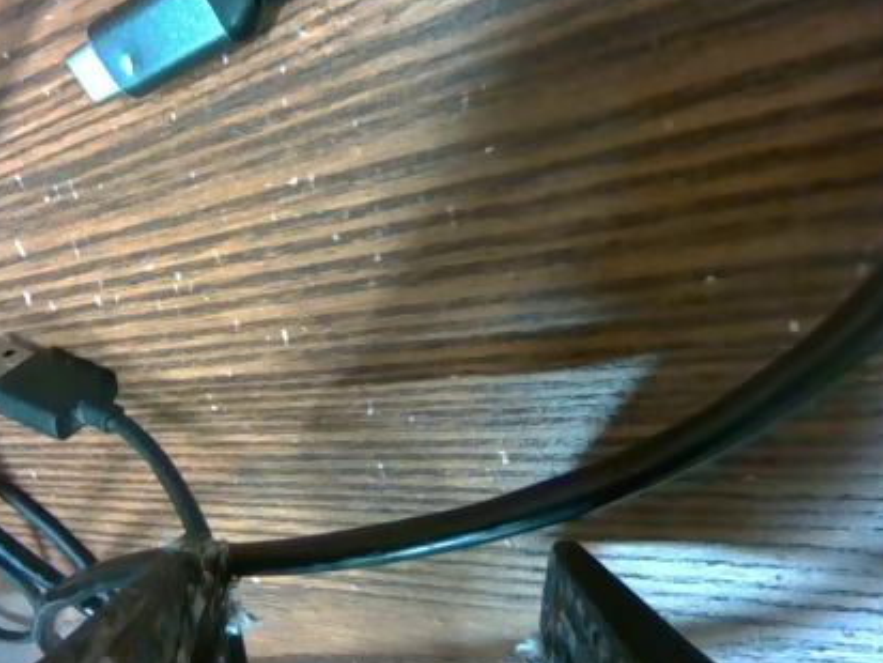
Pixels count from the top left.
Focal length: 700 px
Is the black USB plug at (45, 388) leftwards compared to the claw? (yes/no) yes
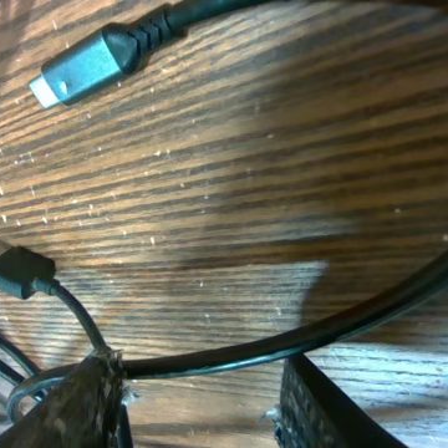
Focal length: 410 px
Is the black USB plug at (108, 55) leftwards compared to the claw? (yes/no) yes
